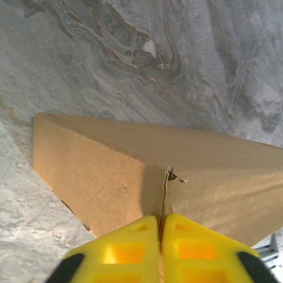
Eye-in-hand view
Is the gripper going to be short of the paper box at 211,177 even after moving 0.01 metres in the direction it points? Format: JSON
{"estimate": true}
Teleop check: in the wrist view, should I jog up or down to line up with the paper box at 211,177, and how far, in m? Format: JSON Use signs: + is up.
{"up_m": 0.010}
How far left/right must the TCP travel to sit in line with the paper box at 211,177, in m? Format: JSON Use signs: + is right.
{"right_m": 0.025}
